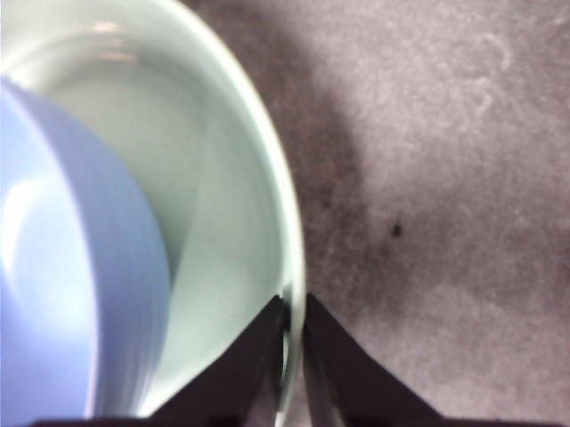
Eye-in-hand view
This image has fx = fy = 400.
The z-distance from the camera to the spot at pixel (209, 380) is 77 millimetres.
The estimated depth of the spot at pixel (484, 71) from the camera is 114 millimetres.
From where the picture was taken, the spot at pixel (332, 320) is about 102 millimetres away.
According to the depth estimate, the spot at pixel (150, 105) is 148 millimetres from the camera.
